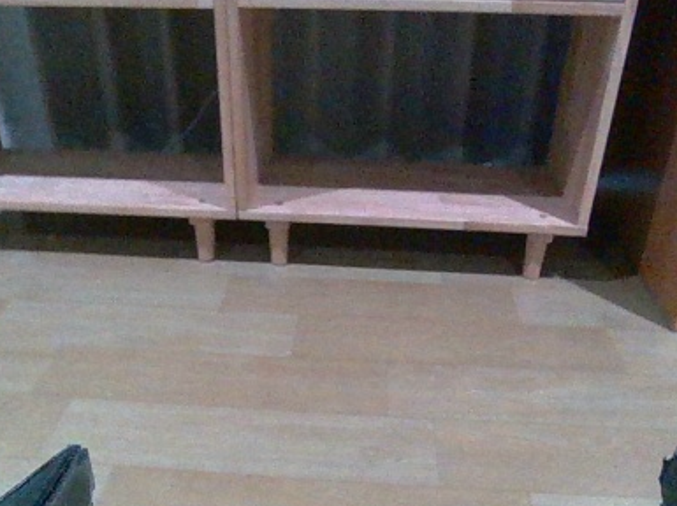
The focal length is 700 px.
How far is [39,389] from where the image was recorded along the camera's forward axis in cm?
93.3

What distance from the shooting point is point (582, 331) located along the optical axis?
109.1 centimetres

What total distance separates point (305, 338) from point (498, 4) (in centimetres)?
54.8

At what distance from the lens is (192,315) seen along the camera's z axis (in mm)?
1103

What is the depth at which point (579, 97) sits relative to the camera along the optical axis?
47.72 inches

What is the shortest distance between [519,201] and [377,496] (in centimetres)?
69.3

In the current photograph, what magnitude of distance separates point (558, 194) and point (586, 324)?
31.3 cm

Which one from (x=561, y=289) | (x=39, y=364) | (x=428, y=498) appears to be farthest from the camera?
(x=561, y=289)

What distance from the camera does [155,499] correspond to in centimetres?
76.6

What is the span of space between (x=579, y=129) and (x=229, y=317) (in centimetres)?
66.4

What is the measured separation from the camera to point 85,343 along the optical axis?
1.029 metres

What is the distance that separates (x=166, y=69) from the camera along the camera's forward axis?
1398 mm

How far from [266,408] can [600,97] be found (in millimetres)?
701

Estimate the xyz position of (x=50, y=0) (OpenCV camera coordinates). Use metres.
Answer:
(-0.421, -0.367, 1.037)

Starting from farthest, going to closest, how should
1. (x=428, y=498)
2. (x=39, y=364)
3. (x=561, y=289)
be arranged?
1. (x=561, y=289)
2. (x=39, y=364)
3. (x=428, y=498)

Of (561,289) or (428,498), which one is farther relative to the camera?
(561,289)

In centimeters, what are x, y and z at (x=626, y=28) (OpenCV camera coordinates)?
(40.3, -31.2, 102.1)

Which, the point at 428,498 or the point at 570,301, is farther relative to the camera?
the point at 570,301

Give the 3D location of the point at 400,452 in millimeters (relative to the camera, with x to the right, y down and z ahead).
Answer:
(76, 247, 851)

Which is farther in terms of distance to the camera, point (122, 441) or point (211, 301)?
point (211, 301)

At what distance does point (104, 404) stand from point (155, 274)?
13.41 inches

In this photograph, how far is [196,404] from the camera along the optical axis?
915 mm

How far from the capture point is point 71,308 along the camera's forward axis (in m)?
1.110
